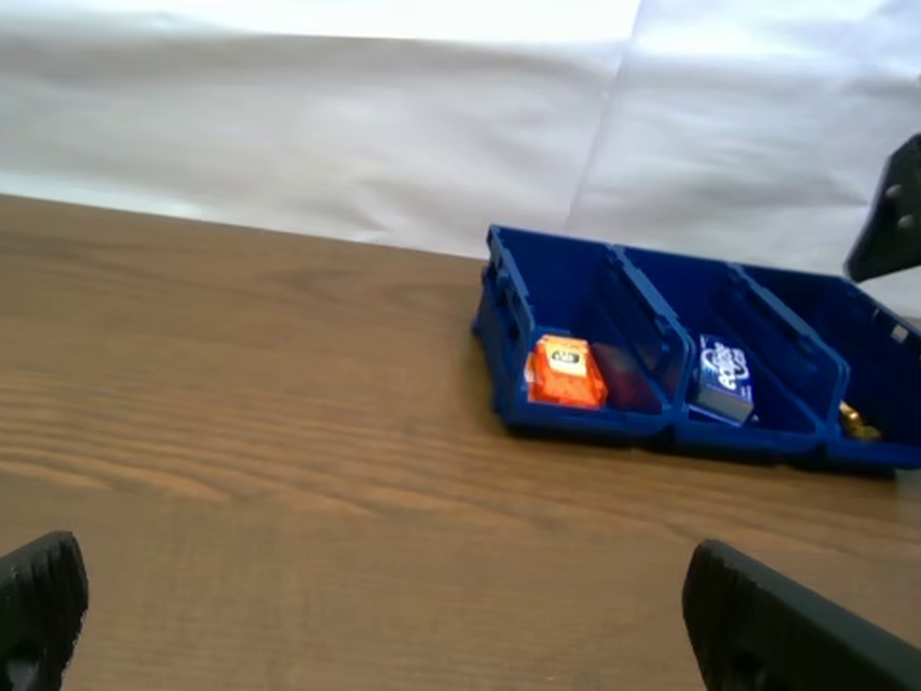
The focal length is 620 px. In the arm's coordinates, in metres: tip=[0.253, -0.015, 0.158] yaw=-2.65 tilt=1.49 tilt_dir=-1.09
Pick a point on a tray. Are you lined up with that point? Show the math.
Tray: pixel (501, 336)
Going straight down, the gripper lands: below the picture
Error right in the picture ≈ 0.100 m
Error up in the picture ≈ 0.316 m
Picture right, in the arm's axes = (cos(yaw), sin(yaw)) = (cos(-2.65), sin(-2.65)) = (-0.882, -0.472)
Picture up, in the arm's axes = (-sin(yaw), cos(yaw)) = (0.472, -0.882)
Move = error right × picture right + error up × picture up = 0.100 × (-0.882, -0.472) + 0.316 × (0.472, -0.882) = (0.061, -0.326) m
Goal = tip + move = (0.253, -0.015) + (0.061, -0.326) = (0.314, -0.341) m
Distance to move = √(0.061² + (-0.326)²) = 0.332 m
Lined up (within 0.02 m)? 0.332 ≥ 0.02, so no
